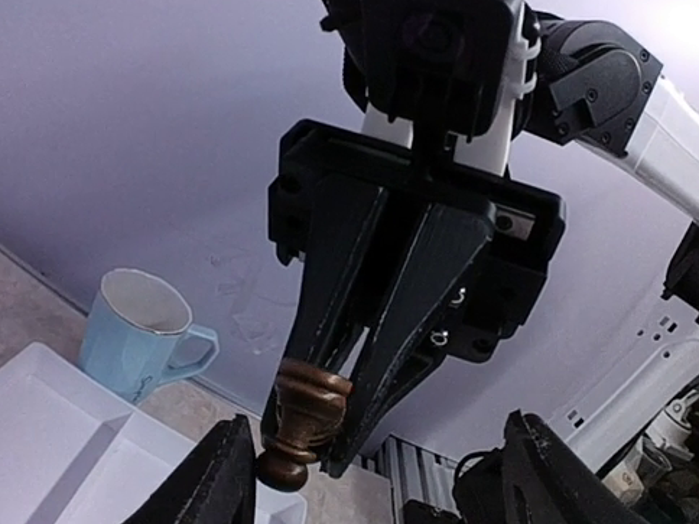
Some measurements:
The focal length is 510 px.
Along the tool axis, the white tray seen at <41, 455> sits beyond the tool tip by 4.3in.
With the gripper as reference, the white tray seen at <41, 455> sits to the left.
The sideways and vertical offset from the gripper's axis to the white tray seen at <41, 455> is 9.7in to the left and 8.5in down.
